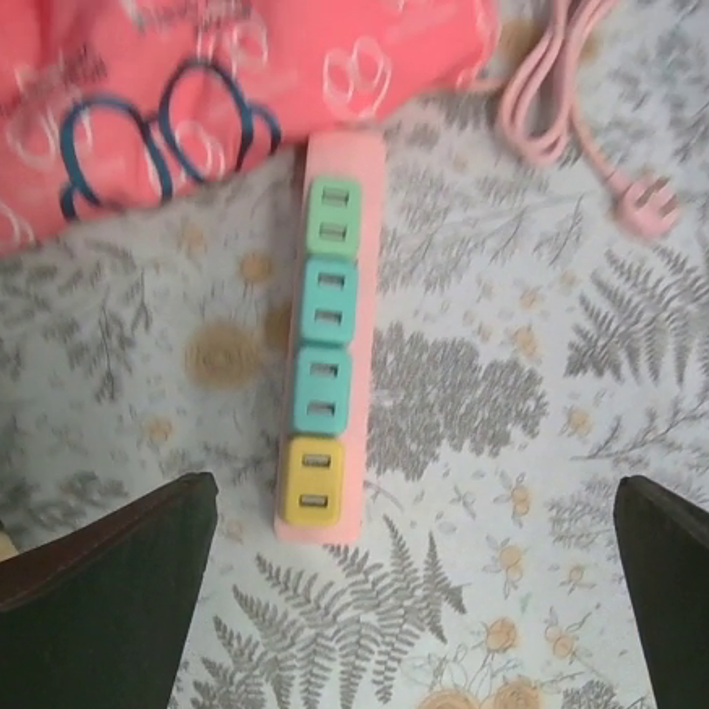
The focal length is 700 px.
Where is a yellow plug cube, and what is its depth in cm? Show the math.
Location: (310, 510)
Edge pixels: (311, 526), (314, 437)
Apparent size = sqrt((314 - 311)^2 + (526 - 437)^2) = 89 px
True size: about 4.0 cm
Depth = focal length * true size / apparent size = 700 * 4.0 / 89 = 31.5 cm
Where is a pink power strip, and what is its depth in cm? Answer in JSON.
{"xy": [344, 154], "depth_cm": 38.6}
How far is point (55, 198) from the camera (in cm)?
33.1
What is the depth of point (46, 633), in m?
0.08
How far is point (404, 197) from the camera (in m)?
0.42
